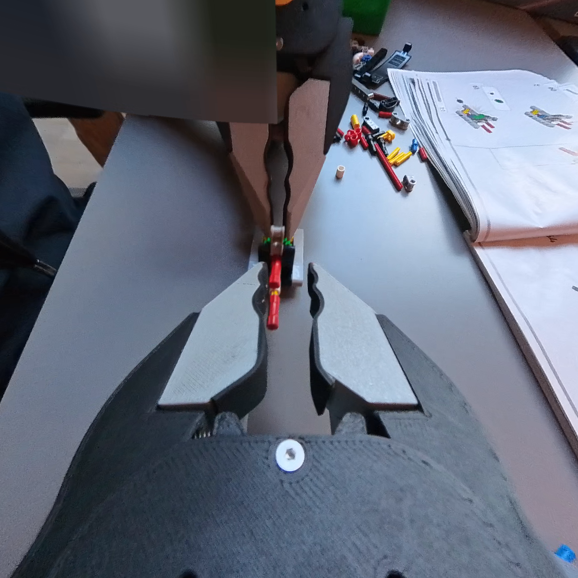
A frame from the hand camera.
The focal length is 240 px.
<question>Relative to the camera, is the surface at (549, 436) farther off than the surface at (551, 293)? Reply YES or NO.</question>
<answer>NO</answer>
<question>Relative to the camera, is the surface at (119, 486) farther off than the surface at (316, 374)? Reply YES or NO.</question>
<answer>NO</answer>
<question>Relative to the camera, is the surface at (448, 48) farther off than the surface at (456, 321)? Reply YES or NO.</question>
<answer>YES</answer>
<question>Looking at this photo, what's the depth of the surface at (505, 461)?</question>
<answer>5.6 in</answer>
